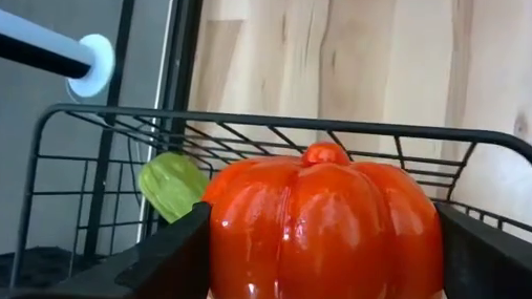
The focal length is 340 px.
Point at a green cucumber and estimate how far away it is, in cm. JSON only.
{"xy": [173, 182], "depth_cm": 26.0}
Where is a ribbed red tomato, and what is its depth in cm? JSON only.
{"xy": [321, 246], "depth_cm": 7.8}
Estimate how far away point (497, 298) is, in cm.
7.3
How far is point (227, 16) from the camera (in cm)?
31.9
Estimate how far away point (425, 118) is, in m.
0.25
